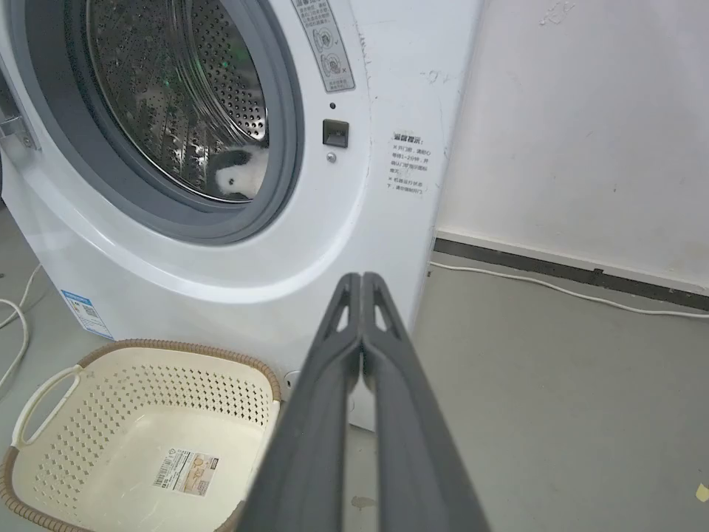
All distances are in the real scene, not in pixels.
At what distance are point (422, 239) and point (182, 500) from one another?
0.51 m

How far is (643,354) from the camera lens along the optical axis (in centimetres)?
72.9

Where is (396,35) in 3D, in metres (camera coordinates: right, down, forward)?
(0.027, -0.152, 0.232)

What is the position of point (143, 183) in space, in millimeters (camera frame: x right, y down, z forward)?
(-289, -113, 481)

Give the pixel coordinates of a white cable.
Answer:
[583,295]

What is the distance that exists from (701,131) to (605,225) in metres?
0.23

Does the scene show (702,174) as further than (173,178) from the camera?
Yes

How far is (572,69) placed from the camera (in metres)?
0.64

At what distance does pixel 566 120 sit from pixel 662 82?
157mm

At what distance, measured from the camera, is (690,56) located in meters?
0.58

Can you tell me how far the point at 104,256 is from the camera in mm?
501

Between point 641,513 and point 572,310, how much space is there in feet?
1.34

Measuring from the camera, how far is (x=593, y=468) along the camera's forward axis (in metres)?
0.56

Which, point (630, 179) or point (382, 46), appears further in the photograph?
point (630, 179)

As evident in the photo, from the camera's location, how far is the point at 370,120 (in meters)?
0.27

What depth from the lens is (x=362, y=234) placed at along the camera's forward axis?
33.5cm

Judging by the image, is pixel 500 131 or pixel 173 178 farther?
pixel 500 131

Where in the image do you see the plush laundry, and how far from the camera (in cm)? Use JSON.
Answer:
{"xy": [237, 173], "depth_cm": 55.6}

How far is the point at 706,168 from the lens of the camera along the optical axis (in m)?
0.67
